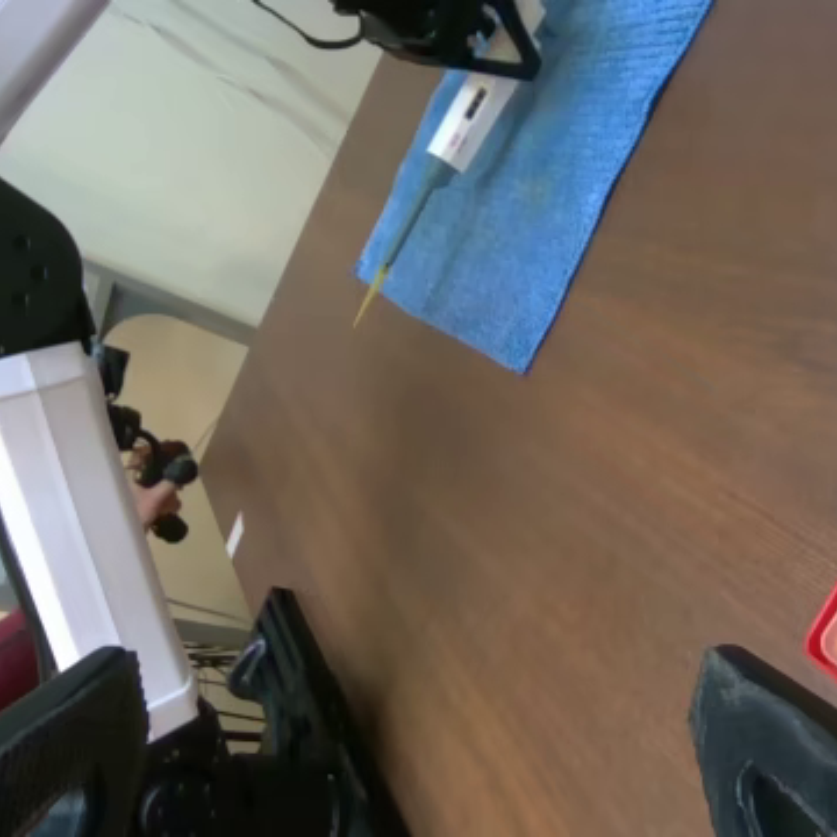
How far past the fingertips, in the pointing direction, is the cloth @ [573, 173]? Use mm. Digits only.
429

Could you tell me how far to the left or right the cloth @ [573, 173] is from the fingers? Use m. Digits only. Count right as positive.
+0.090

